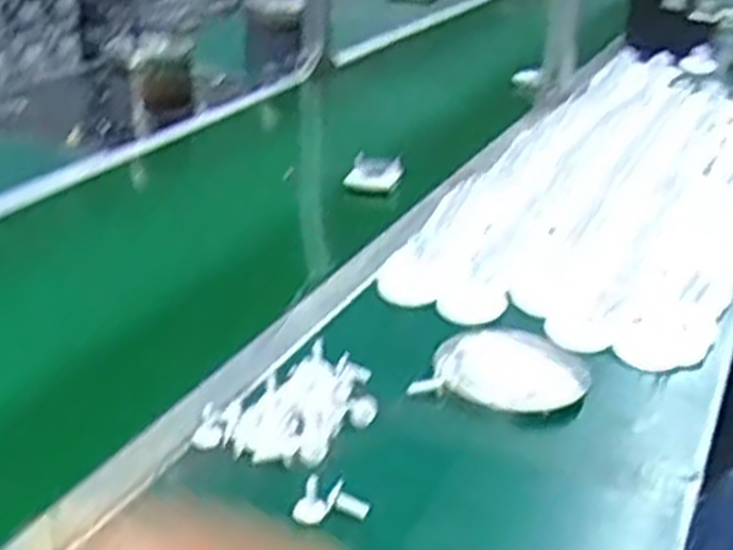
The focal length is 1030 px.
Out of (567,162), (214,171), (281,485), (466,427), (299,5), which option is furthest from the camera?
(299,5)

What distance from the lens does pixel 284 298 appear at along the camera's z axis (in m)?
1.943

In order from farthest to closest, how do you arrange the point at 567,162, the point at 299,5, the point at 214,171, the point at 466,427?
the point at 299,5 → the point at 214,171 → the point at 567,162 → the point at 466,427

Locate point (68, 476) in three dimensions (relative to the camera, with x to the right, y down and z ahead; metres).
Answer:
(-0.580, 0.393, 2.001)

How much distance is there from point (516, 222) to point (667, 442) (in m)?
0.486

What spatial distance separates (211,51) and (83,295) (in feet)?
1.721

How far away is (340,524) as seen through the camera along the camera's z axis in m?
0.678

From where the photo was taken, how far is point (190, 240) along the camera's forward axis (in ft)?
6.011

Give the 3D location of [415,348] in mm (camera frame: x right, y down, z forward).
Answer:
(43, 64, 907)

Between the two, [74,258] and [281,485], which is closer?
[281,485]

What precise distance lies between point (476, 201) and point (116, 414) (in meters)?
1.063

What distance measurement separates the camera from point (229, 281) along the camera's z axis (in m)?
1.902

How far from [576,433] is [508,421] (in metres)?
0.053

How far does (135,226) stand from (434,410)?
1.088 meters

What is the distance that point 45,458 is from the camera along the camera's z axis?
199.6 centimetres

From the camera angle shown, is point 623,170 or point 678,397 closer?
point 678,397

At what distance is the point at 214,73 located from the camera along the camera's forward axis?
78.64 inches

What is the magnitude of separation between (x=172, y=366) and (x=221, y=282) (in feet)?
0.666

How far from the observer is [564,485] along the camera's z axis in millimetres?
745

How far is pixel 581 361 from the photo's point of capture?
0.914m

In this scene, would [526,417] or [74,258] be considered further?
[74,258]

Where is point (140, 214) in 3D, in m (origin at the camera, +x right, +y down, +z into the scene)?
(-0.391, -0.104, 1.788)

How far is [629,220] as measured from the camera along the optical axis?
5.046ft
